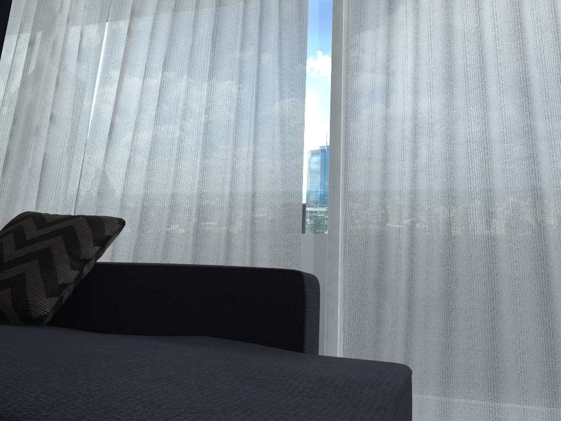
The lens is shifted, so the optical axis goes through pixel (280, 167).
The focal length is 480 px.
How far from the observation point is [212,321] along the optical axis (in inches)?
50.0

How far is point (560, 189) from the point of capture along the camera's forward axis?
1.69 metres

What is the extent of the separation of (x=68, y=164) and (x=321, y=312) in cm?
141

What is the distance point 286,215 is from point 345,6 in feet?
3.40

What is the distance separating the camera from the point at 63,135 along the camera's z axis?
247 cm

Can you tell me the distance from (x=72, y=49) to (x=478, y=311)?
7.56 ft

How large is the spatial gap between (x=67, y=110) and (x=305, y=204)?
1362 millimetres

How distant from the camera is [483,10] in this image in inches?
75.8

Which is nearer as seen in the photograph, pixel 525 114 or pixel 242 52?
pixel 525 114

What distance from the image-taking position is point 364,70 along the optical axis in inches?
79.2

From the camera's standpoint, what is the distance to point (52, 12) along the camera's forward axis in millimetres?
2742

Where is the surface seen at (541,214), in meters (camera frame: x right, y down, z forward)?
(0.88, 0.16, 1.63)

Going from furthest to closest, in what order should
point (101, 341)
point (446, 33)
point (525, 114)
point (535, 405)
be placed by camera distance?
point (446, 33) > point (525, 114) > point (535, 405) > point (101, 341)

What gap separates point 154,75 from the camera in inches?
94.9

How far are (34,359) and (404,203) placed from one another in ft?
4.69

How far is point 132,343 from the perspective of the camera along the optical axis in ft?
2.86

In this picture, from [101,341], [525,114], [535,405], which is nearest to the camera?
[101,341]

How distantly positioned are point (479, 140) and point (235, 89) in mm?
1081

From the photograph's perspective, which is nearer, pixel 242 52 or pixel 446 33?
pixel 446 33

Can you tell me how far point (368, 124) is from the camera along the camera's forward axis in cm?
197

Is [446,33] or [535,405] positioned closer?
[535,405]

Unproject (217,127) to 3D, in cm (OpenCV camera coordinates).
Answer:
(-29, -18, 219)

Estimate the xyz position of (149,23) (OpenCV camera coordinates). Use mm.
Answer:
(-685, -752, 2528)
